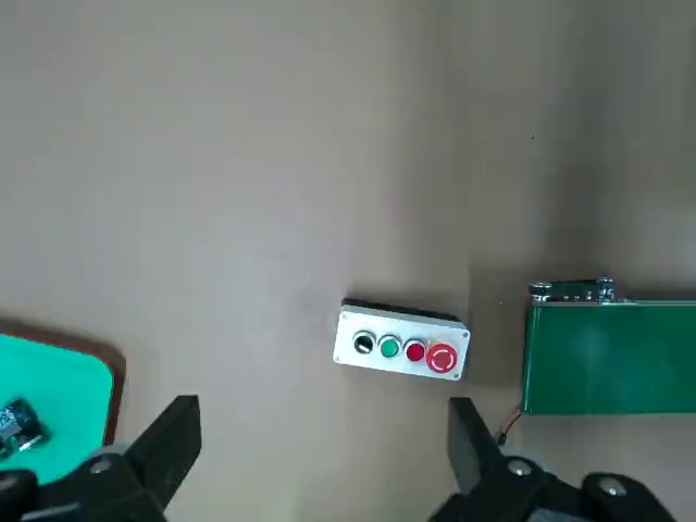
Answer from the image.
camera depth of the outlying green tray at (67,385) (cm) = 62.1
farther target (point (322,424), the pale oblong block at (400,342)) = point (322,424)
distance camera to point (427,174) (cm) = 57.2
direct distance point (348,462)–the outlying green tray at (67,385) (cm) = 43.7
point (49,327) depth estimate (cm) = 61.3
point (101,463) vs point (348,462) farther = point (348,462)
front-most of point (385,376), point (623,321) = point (623,321)
